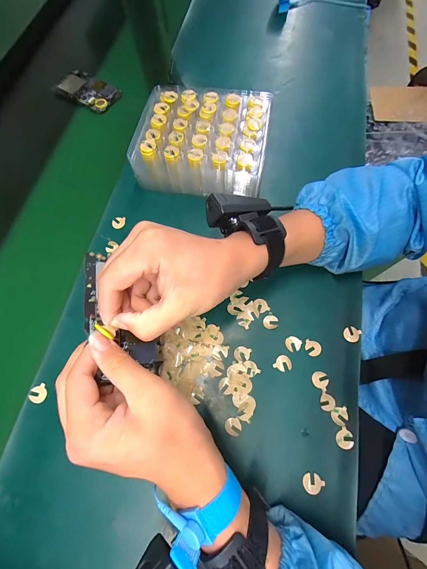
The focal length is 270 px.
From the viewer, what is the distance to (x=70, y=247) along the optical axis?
0.68 m

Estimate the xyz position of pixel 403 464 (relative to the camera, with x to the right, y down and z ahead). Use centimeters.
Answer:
(26.1, 24.7, 36.8)

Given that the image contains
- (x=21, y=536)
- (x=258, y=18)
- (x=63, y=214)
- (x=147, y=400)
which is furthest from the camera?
(x=63, y=214)

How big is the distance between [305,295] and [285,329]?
5.2cm

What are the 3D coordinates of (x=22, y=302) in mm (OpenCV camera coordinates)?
(-439, 42, 617)

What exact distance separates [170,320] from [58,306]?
0.57 meters

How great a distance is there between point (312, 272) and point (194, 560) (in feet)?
0.95

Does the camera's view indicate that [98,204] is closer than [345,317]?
No

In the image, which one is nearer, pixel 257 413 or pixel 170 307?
pixel 170 307

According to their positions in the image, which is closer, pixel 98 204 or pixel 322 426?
pixel 322 426

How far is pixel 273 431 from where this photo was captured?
0.926 ft

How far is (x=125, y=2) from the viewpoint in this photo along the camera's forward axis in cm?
34.3

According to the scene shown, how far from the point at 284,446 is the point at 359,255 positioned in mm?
216

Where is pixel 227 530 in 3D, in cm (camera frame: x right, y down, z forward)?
(1.0, 17.3, 18.9)

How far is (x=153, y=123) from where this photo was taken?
0.36 m

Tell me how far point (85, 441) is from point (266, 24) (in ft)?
2.43

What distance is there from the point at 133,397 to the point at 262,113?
369 millimetres

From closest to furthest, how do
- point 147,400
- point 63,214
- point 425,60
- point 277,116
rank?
point 147,400
point 277,116
point 63,214
point 425,60

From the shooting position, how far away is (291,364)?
0.30 meters

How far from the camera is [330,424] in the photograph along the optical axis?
281 millimetres

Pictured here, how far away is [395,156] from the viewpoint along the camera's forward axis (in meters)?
0.56

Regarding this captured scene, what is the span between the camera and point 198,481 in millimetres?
196

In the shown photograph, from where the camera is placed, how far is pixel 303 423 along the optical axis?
28.4cm
